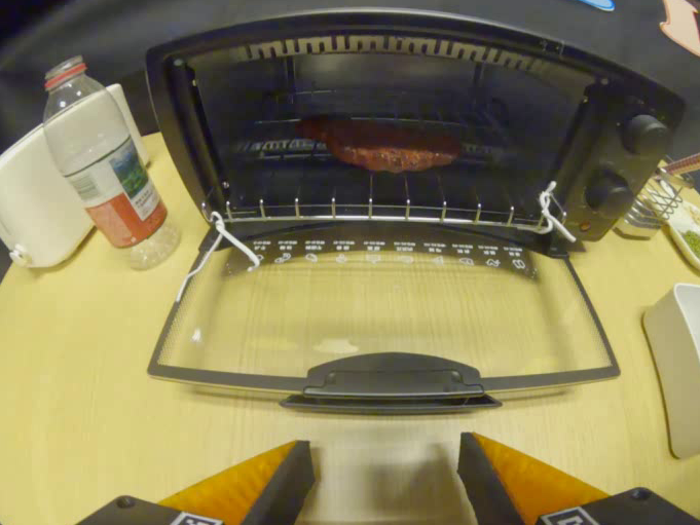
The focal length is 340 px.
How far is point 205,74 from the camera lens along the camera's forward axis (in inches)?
6.38

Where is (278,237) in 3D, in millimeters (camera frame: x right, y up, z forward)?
(-60, 24, 269)

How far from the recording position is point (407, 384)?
0.150m

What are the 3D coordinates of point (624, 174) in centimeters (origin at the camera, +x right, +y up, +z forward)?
(19.3, 8.2, 16.8)

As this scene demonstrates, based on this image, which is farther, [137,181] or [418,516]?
[137,181]

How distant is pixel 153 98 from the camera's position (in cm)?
15.7

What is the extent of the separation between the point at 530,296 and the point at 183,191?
37.5 cm

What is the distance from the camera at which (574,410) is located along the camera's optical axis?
157 millimetres

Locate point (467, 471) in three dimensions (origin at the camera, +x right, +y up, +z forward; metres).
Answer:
(0.050, -0.103, 0.110)

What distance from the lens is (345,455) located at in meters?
0.154

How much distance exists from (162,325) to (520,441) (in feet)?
0.877

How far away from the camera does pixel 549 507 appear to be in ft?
0.188

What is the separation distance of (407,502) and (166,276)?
266 mm

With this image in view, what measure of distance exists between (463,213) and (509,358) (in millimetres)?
122

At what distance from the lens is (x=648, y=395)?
0.151 m

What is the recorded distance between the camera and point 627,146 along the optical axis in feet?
0.483

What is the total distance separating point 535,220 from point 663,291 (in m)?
0.183

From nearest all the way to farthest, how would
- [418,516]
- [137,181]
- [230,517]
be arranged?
[230,517], [418,516], [137,181]

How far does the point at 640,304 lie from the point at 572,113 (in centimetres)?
19.9

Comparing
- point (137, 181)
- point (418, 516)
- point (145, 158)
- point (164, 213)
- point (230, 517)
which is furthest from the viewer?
point (145, 158)

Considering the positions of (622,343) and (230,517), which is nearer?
(230,517)

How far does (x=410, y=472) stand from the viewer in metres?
0.145
